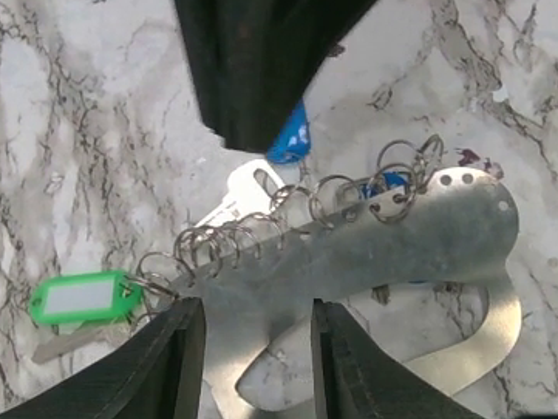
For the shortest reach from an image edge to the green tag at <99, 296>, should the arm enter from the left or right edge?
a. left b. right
a
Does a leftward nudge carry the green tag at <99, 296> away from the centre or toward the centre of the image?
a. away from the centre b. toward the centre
a
